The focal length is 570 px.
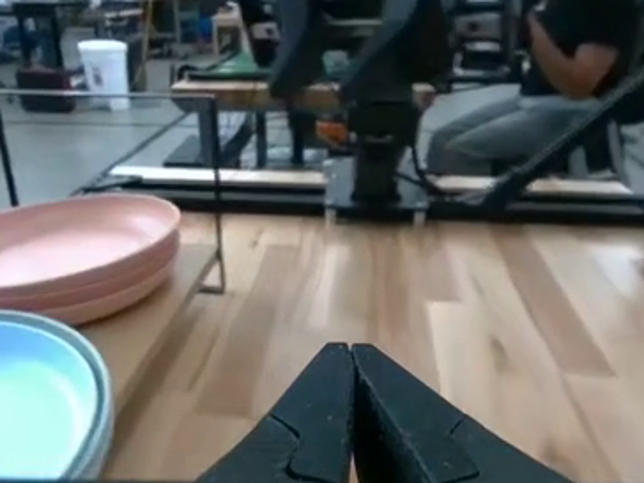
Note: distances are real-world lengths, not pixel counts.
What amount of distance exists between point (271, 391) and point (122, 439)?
4.08 inches

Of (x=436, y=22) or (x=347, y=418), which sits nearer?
(x=347, y=418)

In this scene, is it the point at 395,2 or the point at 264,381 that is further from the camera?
the point at 264,381

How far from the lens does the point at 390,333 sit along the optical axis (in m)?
0.47

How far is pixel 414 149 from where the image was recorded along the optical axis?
0.70 meters

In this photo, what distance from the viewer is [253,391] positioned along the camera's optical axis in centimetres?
39.9

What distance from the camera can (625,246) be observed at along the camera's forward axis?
63.4 centimetres

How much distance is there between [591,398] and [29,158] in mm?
3739

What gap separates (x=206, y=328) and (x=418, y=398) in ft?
1.35

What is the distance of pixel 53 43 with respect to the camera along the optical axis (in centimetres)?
482.6

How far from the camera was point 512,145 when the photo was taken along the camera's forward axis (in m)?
2.03

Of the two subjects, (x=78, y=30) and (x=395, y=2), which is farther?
(x=78, y=30)

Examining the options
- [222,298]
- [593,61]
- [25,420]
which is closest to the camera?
[25,420]

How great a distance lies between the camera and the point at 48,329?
316mm

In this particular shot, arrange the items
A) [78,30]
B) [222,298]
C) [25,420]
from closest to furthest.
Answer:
[25,420], [222,298], [78,30]

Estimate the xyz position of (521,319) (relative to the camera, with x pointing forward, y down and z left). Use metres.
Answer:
(0.495, 0.067, -0.171)

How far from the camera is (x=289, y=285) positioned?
1.786 feet

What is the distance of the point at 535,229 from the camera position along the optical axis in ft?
2.23

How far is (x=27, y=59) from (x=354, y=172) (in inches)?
203.23

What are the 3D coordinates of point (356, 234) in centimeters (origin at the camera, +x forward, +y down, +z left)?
(65.9, -0.7, -3.9)

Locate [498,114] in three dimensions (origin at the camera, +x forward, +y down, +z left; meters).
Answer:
(2.056, -0.445, -0.617)

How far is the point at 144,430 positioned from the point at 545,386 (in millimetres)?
281
